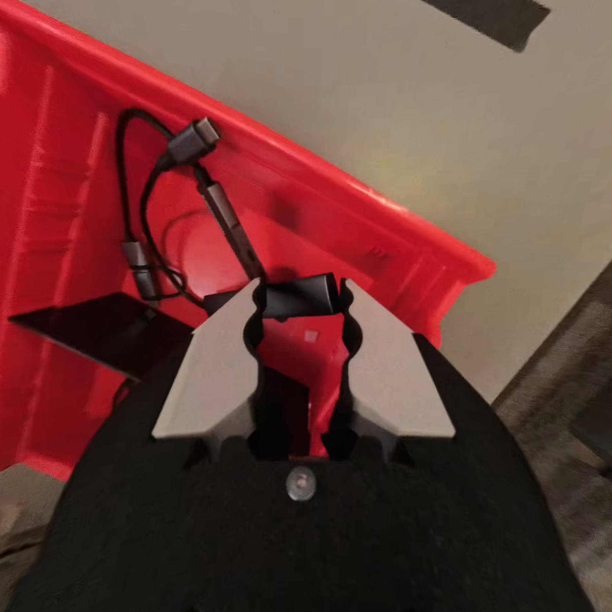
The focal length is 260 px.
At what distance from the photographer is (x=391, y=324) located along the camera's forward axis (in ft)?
0.32

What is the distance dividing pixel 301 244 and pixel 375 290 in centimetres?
6.6

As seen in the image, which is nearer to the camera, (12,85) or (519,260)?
(12,85)

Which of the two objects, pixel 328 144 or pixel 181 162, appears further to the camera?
pixel 328 144

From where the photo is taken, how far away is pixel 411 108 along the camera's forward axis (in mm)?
171

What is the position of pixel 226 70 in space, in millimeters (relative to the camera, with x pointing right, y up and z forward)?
(-54, 160, 174)

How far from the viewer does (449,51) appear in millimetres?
161

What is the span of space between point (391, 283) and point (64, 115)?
0.644 feet

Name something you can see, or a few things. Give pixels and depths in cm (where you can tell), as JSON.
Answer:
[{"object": "black cable", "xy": [125, 199]}, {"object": "dark grey plug", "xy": [299, 298], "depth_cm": 14.0}]

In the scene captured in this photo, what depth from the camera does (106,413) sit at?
0.837ft

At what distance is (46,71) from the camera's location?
114mm

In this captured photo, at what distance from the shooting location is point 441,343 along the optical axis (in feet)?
0.69

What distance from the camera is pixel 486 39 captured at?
158 millimetres

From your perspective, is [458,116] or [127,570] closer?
[127,570]

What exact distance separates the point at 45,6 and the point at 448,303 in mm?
317

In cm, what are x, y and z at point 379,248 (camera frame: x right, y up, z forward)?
(5.0, 3.9, 17.4)

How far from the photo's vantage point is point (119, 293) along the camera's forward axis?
21.6cm
